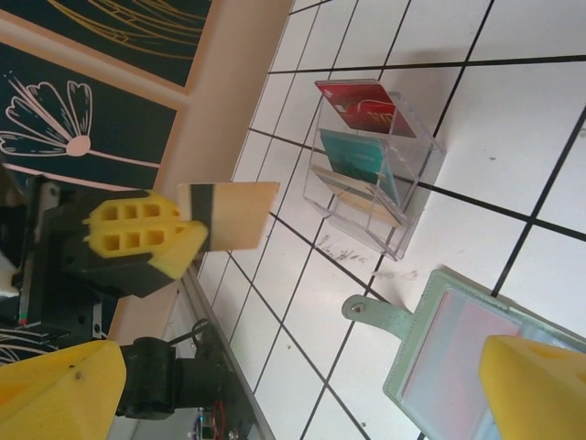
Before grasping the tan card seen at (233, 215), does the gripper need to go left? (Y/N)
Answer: Y
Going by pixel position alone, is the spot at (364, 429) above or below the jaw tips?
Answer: below
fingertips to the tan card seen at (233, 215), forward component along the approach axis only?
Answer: 12.2 cm
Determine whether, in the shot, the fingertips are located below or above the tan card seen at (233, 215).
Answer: below
